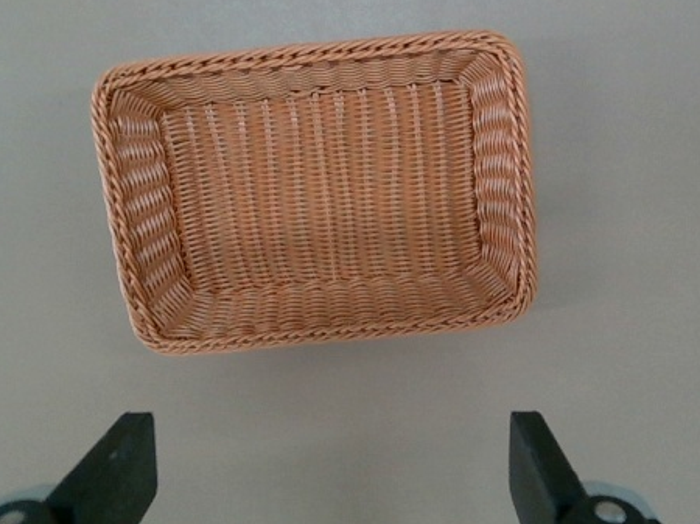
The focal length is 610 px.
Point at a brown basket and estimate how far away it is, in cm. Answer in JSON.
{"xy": [310, 192], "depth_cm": 54.0}
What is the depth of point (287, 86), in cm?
51.4
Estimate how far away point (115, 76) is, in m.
0.458
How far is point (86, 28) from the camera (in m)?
0.513
